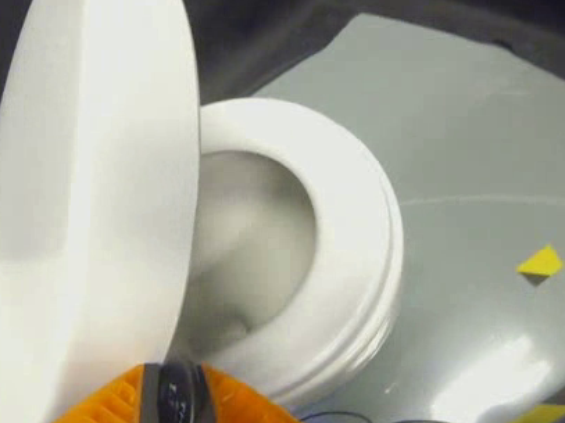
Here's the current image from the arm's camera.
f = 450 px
How distant is the spot at <224, 38> from the spot at <456, 144>? [millimetres]
Answer:
525 millimeters
farther from camera: the spot at <499, 330> or the spot at <532, 52>?
Answer:
the spot at <532, 52>
Out of the spot at <456, 144> and the spot at <499, 314>, which is closer in?
Answer:
the spot at <499, 314>
Depth of the spot at <224, 38> from the viewer? [millimetres]
Answer:
884 millimeters
please estimate depth for the spot at <247, 50>
[millimetres]
Answer:
943 millimeters
From this vantage point, how far off is the spot at <215, 32>? [millimetres]
Answer:
860 millimeters
